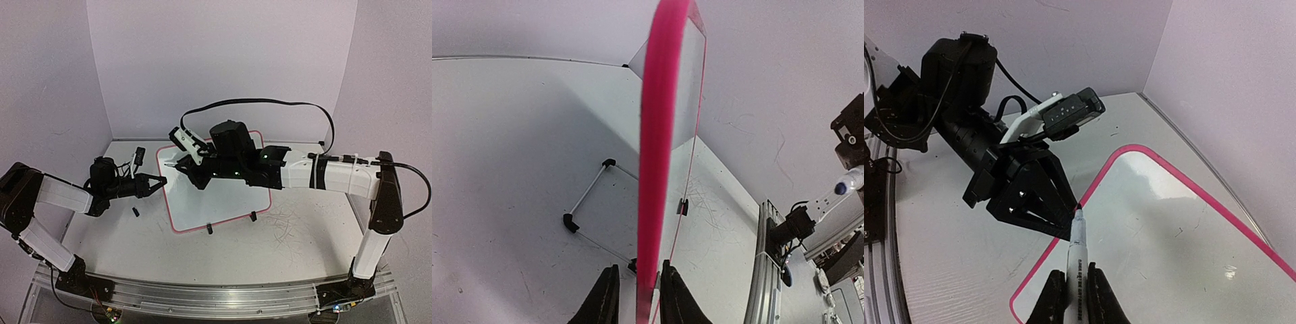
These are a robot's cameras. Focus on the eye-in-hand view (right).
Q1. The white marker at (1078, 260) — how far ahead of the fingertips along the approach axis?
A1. 7 millimetres

